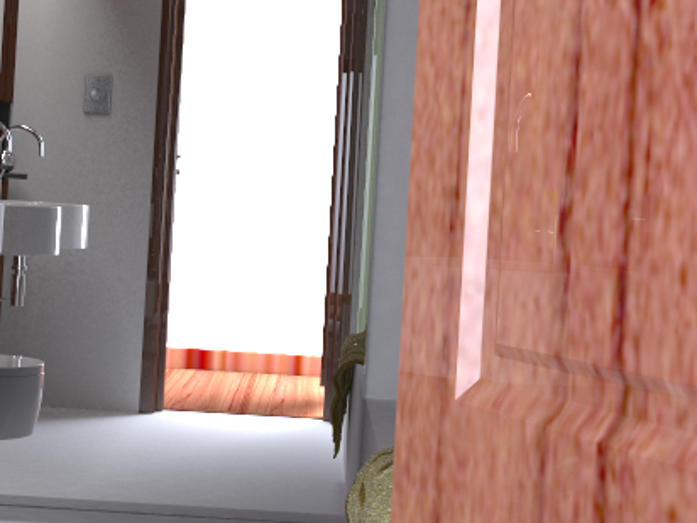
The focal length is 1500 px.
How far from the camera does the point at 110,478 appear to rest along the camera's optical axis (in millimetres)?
3822

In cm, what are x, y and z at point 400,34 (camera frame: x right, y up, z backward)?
(13, 58, -381)

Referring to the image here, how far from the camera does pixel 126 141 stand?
379 cm

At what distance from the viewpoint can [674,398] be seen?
2.82ft

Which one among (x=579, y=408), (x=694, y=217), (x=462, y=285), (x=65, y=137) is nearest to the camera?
(x=694, y=217)

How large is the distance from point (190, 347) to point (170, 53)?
2.46 feet

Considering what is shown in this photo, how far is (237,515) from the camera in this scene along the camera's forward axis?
3.83m

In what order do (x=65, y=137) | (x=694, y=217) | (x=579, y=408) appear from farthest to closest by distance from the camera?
(x=65, y=137) → (x=579, y=408) → (x=694, y=217)

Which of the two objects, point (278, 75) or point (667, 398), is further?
point (278, 75)

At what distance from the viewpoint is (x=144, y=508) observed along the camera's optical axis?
383 cm

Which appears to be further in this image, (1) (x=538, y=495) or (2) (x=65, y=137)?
(2) (x=65, y=137)

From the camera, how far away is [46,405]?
381 centimetres

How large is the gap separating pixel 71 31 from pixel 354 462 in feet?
4.30

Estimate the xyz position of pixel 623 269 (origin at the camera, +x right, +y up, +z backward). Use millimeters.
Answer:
(162, -5, -895)

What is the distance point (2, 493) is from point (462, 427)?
2.97 meters

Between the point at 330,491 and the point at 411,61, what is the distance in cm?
111

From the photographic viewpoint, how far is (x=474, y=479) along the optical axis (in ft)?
3.38

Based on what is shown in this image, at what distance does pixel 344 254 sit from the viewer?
3.81 m

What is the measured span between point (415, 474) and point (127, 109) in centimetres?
280

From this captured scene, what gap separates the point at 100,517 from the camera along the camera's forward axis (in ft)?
12.4

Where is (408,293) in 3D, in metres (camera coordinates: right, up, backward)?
(0.04, -0.02, -1.12)

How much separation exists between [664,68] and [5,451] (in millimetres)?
3186

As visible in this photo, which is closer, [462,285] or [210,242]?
[462,285]
